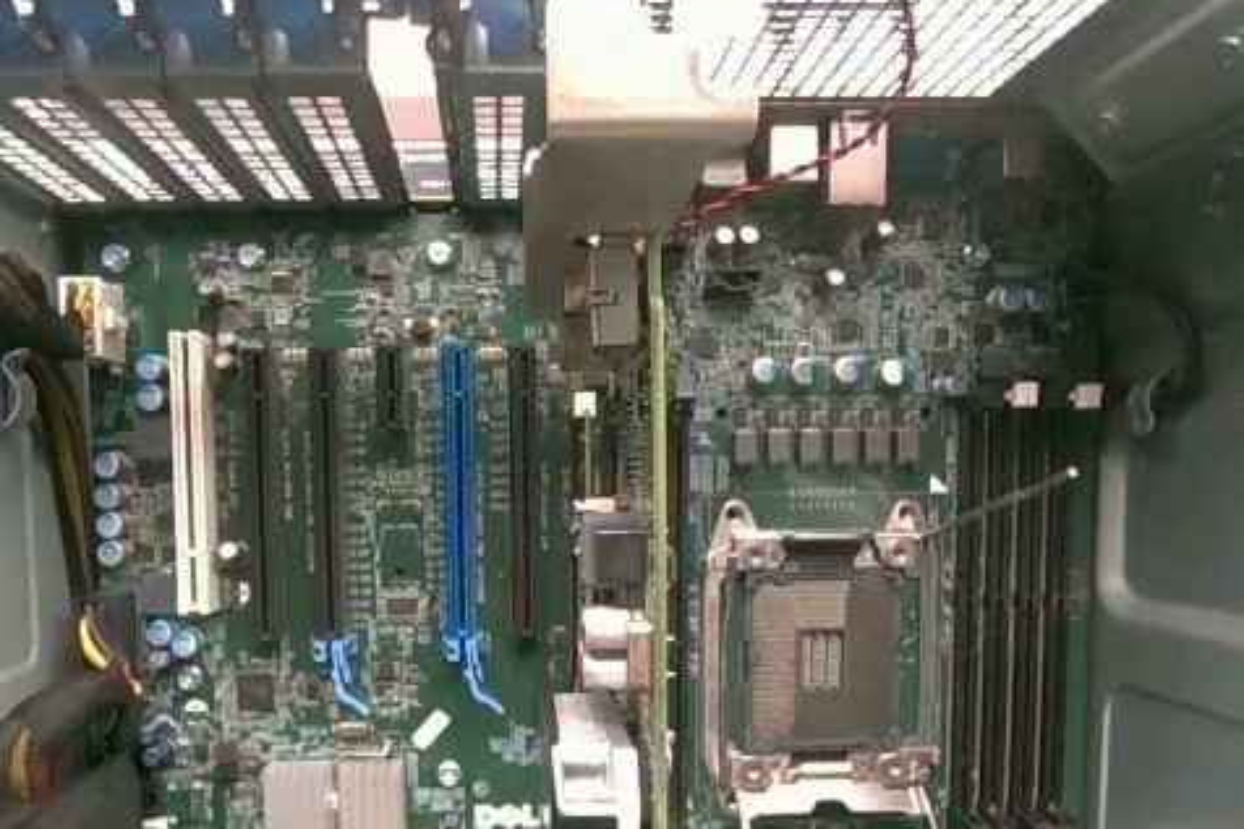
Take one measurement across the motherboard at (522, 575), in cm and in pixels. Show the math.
Actual size ≈ 31.4 cm
Edges: (112, 587), (1086, 560)
Apparent size = sqrt((1086 - 112)^2 + (587 - 560)^2) = 974 px
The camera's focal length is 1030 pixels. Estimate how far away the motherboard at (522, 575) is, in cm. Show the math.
Distance from the camera = focal length * actual size / apparent size = 1030 * 31.4 / 974 = 33.2 cm
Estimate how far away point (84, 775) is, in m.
0.277
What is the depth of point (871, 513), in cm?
33.2
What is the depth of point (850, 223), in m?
0.316
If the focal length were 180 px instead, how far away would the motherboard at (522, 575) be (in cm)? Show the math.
Distance from the camera = focal length * actual size / apparent size = 180 * 31.4 / 974 = 5.8 cm
